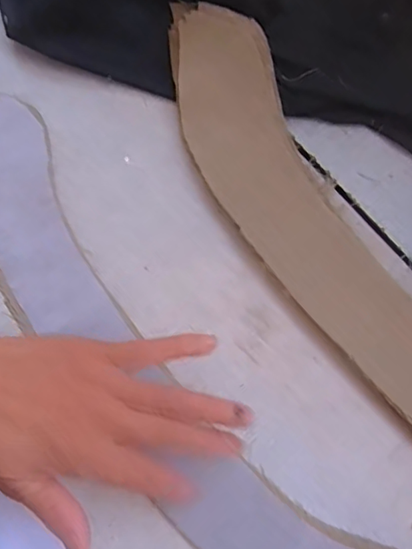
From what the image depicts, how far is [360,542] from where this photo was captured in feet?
0.987

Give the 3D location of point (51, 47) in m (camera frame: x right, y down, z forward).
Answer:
(-0.109, -0.158, 0.383)

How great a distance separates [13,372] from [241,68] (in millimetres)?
250

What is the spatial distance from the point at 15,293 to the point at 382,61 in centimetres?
30.7

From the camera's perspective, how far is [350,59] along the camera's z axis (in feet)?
1.290

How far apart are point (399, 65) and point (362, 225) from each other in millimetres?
123

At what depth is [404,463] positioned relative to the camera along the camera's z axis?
316 millimetres

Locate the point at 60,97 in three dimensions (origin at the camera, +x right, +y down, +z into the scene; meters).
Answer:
(-0.106, -0.127, 0.391)

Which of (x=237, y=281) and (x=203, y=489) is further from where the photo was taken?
(x=237, y=281)

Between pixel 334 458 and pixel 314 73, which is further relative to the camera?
pixel 314 73

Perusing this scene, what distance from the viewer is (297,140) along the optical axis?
0.383 metres

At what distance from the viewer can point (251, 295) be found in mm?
348

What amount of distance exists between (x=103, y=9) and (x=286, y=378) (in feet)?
0.931

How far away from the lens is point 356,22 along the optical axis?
402 millimetres

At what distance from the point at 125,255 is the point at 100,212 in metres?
0.036

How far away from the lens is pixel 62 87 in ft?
1.291

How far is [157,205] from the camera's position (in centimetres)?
36.5

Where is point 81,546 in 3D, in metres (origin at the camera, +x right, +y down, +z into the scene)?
(-0.060, 0.131, 0.237)

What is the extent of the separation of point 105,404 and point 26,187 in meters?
0.175

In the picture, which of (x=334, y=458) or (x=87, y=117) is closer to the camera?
(x=334, y=458)

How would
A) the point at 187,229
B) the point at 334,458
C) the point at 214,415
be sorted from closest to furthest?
the point at 214,415 < the point at 334,458 < the point at 187,229

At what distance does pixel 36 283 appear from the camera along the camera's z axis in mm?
342

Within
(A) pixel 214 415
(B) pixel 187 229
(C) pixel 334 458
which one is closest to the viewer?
(A) pixel 214 415
